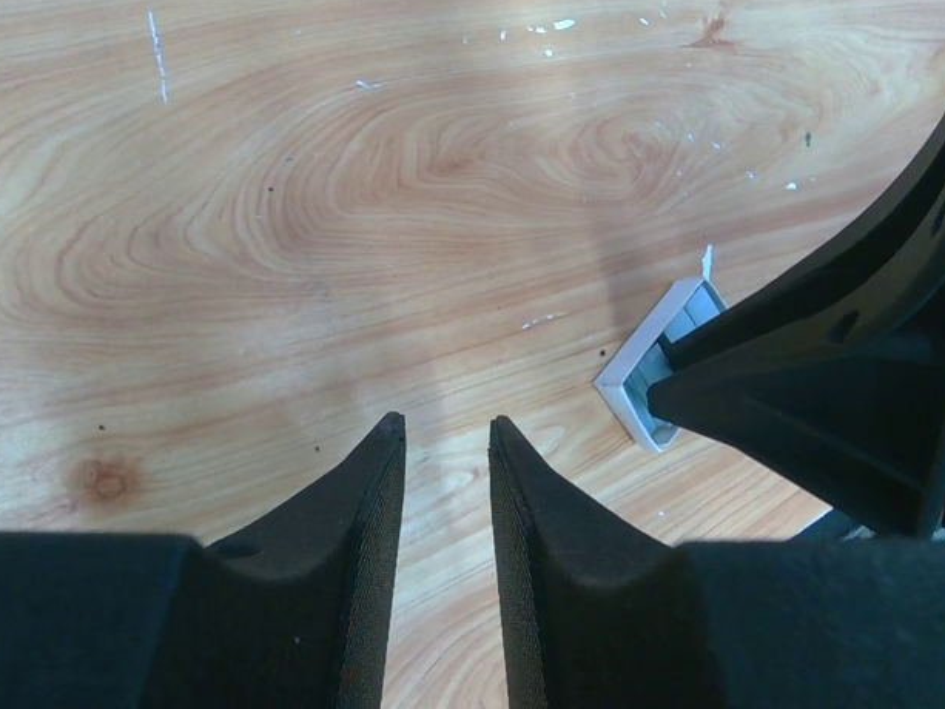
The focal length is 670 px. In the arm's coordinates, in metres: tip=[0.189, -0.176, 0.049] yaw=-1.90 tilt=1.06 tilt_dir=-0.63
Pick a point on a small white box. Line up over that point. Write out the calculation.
Small white box: pixel (688, 307)
Spot straight below the gripper: (375, 426)
Gap right in the picture ≈ 0.108 m
Gap up in the picture ≈ 0.042 m
Picture right, in the arm's axes = (cos(yaw), sin(yaw)) = (cos(-1.90), sin(-1.90)) = (-0.323, -0.946)
Picture up, in the arm's axes = (-sin(yaw), cos(yaw)) = (0.946, -0.323)
Move = gap right × picture right + gap up × picture up = 0.108 × (-0.323, -0.946) + 0.042 × (0.946, -0.323) = (0.005, -0.116) m
Target = tip + move = (0.189, -0.176) + (0.005, -0.116) = (0.194, -0.292) m
Length of the move = √(0.005² + (-0.116)²) = 0.116 m
Lined up already (within 0.02 m)? 0.116 ≥ 0.02, so no
